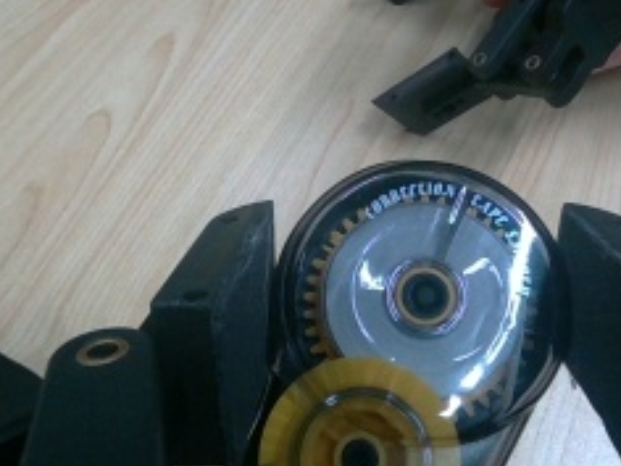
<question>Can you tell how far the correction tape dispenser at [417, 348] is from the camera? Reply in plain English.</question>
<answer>The camera's distance to the correction tape dispenser at [417, 348] comes out to 8.8 cm.</answer>
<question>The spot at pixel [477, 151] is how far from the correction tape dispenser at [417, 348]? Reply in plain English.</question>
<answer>Measured in 3D, the distance from the correction tape dispenser at [417, 348] to the spot at pixel [477, 151] is 15.4 cm.</answer>
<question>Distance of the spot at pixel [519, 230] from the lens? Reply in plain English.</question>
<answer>Measured from the camera, the spot at pixel [519, 230] is 9.1 cm away.</answer>
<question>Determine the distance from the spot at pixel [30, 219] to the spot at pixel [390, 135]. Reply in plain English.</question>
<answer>The actual distance between the spot at pixel [30, 219] and the spot at pixel [390, 135] is close to 14.3 cm.</answer>
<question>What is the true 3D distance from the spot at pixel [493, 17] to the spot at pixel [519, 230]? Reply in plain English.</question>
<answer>A straight line from the spot at pixel [493, 17] to the spot at pixel [519, 230] would be 20.3 cm long.</answer>
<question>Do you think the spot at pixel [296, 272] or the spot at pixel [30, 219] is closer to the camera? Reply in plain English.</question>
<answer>Of the two, the spot at pixel [296, 272] and the spot at pixel [30, 219], the one nearest the camera is the spot at pixel [296, 272].</answer>
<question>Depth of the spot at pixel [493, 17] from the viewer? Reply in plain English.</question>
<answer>Relative to the camera, the spot at pixel [493, 17] sits at a depth of 25.9 cm.</answer>
